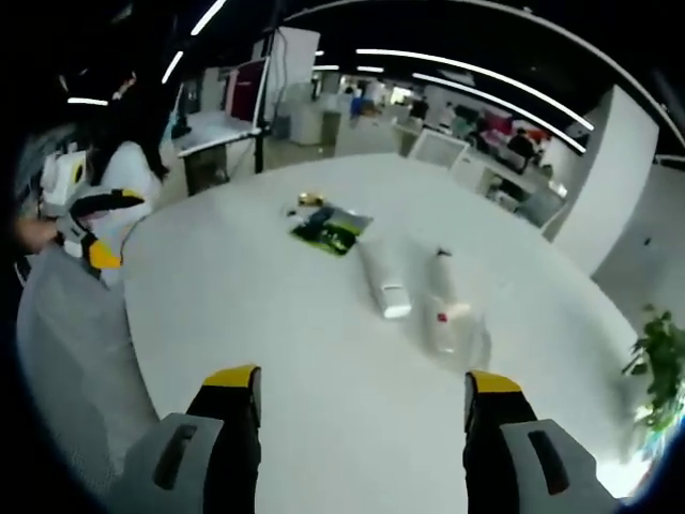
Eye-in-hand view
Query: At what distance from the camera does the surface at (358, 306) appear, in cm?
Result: 32.3cm
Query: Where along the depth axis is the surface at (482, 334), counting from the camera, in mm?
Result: 283mm
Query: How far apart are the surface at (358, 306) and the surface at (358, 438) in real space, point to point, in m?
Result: 0.181m
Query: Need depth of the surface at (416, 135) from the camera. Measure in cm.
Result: 222.9cm
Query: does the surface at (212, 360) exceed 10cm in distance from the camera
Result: yes
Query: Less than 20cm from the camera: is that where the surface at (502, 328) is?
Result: no
